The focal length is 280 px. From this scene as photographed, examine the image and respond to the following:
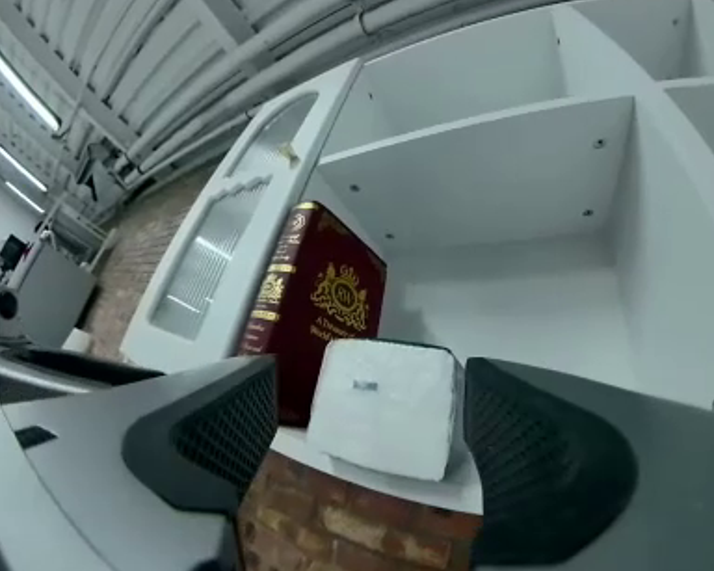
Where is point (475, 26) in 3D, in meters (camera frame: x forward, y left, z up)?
(0.346, -0.216, 0.459)

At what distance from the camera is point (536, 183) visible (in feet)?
0.97

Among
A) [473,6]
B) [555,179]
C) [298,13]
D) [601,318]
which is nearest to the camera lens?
[555,179]

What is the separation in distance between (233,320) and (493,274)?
371mm

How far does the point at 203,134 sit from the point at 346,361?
2039 mm

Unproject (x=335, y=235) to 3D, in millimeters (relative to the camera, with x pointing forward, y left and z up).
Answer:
(322, 25, 58)

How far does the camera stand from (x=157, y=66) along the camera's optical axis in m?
1.46

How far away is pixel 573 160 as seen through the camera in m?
0.25

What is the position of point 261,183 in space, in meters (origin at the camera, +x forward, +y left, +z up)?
(0.401, 0.150, 0.153)

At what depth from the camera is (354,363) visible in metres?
0.19

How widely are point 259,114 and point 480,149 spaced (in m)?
0.57

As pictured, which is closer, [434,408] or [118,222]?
[434,408]

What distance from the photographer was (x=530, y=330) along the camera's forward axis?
0.36 m

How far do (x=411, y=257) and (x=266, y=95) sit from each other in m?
1.37

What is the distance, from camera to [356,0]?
75.9 centimetres

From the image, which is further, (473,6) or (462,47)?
(473,6)

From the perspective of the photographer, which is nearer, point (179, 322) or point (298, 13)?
point (179, 322)

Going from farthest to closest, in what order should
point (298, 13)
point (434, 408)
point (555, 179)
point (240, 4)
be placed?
point (240, 4)
point (298, 13)
point (555, 179)
point (434, 408)

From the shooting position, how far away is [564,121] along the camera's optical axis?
213 mm

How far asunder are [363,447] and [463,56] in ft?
2.01

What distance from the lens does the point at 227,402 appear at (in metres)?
0.07

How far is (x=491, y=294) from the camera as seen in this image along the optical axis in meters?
0.41

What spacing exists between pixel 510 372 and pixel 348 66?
616mm
